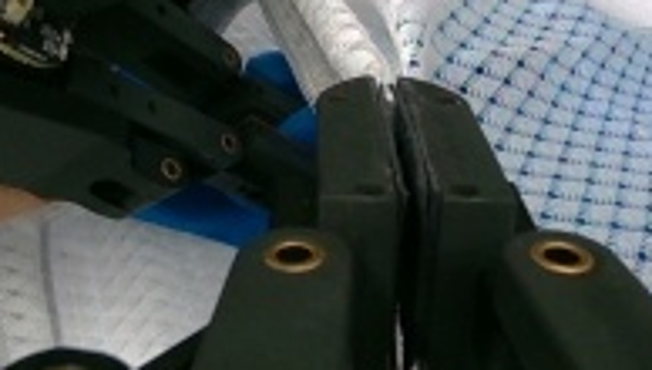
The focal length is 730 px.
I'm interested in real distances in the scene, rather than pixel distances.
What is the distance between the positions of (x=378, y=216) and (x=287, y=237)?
11 millimetres

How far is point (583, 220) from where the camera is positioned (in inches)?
7.77

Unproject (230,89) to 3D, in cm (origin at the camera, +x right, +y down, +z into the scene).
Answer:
(-2.4, -2.5, 18.5)

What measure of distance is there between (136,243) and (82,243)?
16mm

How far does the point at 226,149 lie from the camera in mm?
166

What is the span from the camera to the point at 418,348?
8.8cm

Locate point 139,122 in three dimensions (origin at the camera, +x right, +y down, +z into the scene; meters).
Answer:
(-0.038, -0.013, 0.147)

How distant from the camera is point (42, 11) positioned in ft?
0.436

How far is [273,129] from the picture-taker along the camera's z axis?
0.182 meters

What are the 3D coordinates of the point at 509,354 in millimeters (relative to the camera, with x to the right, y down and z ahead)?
(19, 17, 76)

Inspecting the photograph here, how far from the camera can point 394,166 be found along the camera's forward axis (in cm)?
8.9

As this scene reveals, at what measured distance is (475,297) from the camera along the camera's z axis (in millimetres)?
83

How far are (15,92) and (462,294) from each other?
3.41 inches

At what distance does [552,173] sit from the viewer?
202mm

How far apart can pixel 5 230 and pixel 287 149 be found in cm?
10.2

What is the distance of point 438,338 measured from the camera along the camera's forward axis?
0.085 meters
